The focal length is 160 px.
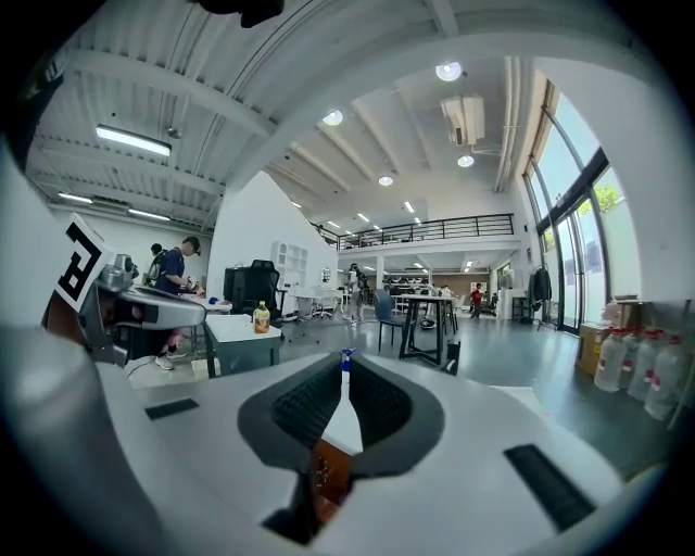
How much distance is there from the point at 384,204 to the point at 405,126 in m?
3.56

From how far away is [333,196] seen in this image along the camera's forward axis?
8549 millimetres

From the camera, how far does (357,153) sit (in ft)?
18.59

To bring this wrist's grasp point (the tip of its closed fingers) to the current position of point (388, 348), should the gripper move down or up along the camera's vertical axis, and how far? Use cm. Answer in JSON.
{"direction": "down", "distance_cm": 96.1}

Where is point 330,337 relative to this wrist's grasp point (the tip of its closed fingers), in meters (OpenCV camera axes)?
(-0.273, 0.966, 2.462)

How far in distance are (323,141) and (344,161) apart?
133.4 cm

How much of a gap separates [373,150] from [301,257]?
5.01m

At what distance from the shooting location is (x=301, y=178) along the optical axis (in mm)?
7159

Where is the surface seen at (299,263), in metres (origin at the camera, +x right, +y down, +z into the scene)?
(-1.342, -0.318, 4.403)

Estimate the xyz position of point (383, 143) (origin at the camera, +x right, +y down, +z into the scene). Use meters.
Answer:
(1.284, -4.673, 4.851)

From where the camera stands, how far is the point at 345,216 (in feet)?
28.74

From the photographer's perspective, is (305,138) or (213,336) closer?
(213,336)

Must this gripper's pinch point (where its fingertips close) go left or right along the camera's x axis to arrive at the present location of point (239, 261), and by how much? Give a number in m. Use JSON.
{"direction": "left", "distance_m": 2.097}

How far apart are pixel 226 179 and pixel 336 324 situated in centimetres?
370.3

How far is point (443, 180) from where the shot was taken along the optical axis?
18.199ft

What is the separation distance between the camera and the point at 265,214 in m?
3.49

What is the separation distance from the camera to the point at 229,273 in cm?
244.2

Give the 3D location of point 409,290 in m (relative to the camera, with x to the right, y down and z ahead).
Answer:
(2.431, 0.613, 6.163)

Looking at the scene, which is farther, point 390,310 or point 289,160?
point 289,160

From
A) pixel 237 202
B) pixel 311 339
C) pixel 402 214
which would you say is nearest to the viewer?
pixel 311 339

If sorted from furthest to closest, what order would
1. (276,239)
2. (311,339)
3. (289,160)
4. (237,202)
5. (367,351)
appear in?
(289,160), (276,239), (237,202), (311,339), (367,351)

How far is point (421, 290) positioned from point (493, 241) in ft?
10.03

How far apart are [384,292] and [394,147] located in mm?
5801

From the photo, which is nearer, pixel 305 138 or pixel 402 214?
pixel 305 138

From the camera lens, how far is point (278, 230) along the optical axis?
3867 mm

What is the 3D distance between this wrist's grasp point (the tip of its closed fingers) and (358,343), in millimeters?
2429

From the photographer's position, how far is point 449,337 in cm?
260.8
